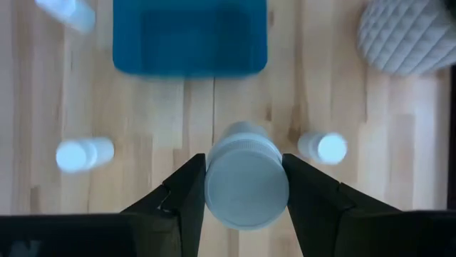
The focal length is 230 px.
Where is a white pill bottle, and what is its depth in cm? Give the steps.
Location: (245, 183)
Opposite edges: (206, 175), (286, 175)
Size in the image = 286 - 206 = 80 px
True size: about 3.2 cm
Distance from the camera = focal length * true size / size in the image = 230 * 3.2 / 80 = 9.2 cm
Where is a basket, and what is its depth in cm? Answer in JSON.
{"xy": [189, 36], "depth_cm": 34.6}
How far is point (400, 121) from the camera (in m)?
0.352
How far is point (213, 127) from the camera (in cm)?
34.7
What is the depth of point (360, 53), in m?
0.351
